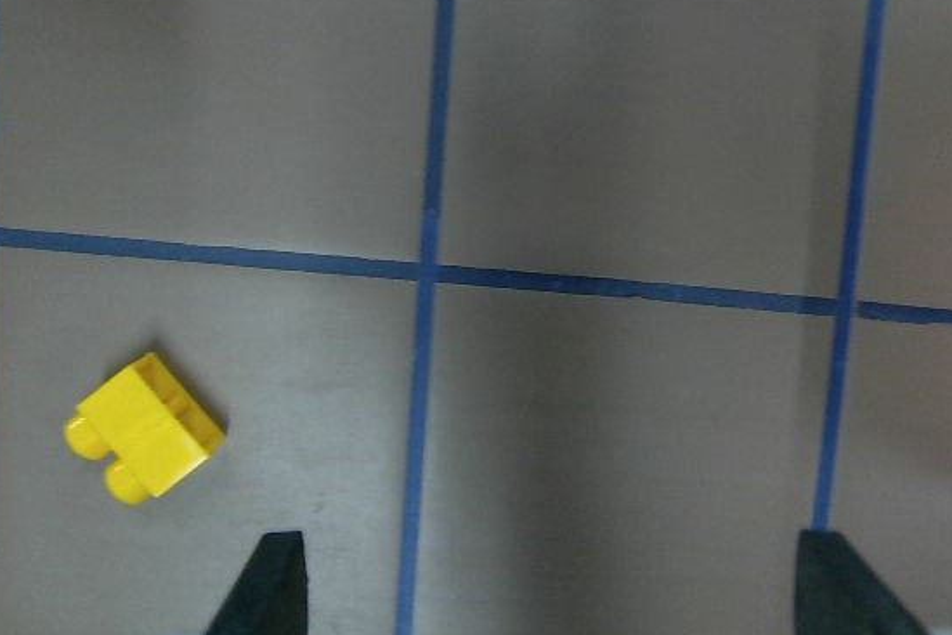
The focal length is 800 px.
> In this wrist-cam shot, is the yellow brick at (141, 431) on the left or the right side of the fingers?
left
> How far ahead of your fingertips is the yellow brick at (141, 431), counting only the way the gripper faces? Answer in cm. Roughly is fine. Number only.
25
